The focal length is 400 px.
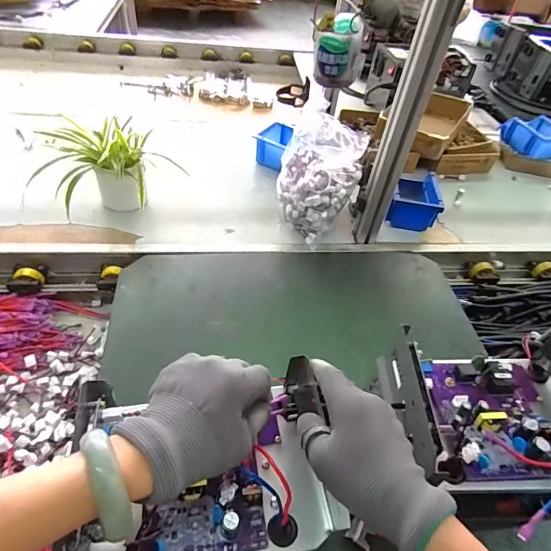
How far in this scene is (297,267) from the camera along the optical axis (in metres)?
0.751

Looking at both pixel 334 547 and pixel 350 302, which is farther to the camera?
pixel 350 302

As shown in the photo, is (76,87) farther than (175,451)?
Yes

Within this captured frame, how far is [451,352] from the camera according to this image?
0.616 m

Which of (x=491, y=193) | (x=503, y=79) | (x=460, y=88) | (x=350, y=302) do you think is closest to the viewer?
(x=350, y=302)

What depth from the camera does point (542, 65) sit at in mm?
1338

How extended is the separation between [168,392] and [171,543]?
12.6cm

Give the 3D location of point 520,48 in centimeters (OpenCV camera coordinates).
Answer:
(87.7, -81.4, 144.3)

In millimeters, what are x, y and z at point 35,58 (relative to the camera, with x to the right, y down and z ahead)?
(-849, -769, 1425)

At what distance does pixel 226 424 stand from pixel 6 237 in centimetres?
65.8

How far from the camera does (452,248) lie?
0.834 meters

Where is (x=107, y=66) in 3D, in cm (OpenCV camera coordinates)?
(-60.6, -75.6, 145.3)

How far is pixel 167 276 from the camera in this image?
2.336 ft

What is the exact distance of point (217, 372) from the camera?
0.310 metres

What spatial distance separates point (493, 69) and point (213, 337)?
160.8cm

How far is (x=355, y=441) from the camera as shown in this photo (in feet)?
0.978

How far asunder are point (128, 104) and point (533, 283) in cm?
128.8

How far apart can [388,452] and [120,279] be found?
1.796 ft

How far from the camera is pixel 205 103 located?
135.5 cm

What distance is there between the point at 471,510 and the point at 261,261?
48.8 cm

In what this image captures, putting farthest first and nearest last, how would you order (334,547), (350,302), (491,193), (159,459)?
(491,193)
(350,302)
(334,547)
(159,459)

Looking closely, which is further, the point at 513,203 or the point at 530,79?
the point at 530,79

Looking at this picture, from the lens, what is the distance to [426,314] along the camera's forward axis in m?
0.688
